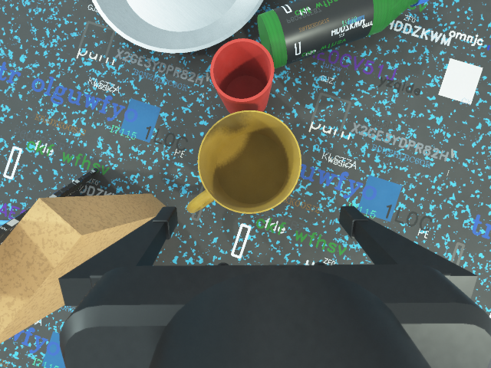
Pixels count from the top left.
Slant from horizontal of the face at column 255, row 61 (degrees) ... 88
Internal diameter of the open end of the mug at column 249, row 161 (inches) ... 3.5
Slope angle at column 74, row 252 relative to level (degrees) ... 90
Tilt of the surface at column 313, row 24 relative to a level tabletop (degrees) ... 24
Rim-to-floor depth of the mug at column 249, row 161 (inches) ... 3.1
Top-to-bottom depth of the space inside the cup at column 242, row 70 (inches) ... 2.8
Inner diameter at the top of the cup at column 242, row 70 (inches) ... 2.1
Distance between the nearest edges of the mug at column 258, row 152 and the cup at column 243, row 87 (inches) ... 0.4
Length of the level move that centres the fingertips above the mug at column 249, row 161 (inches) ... 1.6
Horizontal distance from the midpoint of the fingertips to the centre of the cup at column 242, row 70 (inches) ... 5.0
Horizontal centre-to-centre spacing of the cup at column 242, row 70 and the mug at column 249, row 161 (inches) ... 3.4
